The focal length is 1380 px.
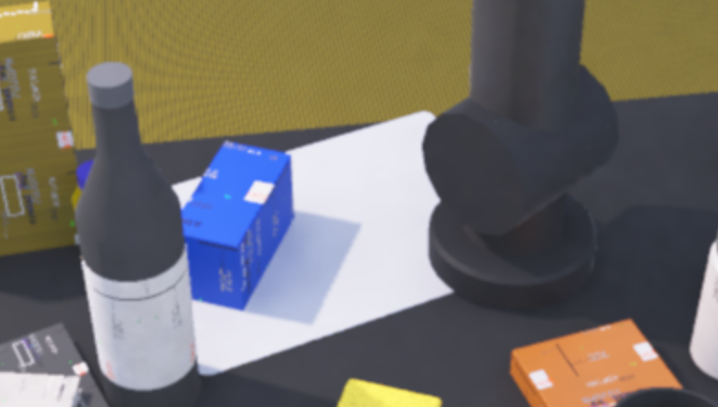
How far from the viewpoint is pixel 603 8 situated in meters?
2.770

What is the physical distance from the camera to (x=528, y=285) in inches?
44.98

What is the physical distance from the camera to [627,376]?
3.512 feet

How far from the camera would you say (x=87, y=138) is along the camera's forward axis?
2442 millimetres

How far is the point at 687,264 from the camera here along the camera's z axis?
1.210 meters

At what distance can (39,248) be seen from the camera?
1.224 m

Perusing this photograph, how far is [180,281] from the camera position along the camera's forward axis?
3.278 feet
